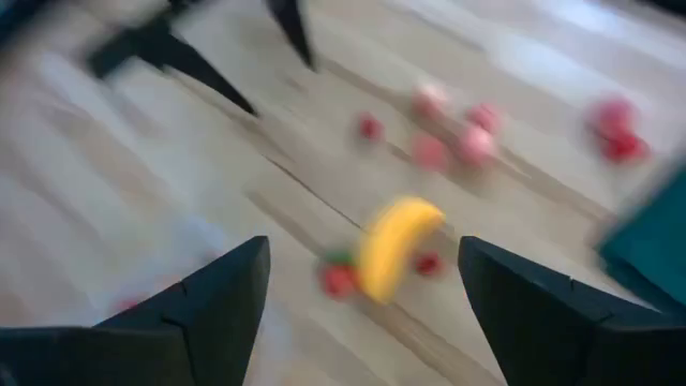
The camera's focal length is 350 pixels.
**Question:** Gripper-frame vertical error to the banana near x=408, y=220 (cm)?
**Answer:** down: 7.0 cm

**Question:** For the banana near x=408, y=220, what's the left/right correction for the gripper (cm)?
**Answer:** right: 4.5 cm

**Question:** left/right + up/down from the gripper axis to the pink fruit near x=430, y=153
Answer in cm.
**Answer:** right: 6.9 cm, down: 2.4 cm

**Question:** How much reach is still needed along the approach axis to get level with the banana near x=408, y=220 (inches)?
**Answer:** 6.8 in

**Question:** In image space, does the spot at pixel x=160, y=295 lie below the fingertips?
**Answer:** yes

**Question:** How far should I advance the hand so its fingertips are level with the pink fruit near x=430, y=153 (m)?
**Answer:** 0.217 m

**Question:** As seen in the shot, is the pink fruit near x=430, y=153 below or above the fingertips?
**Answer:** above

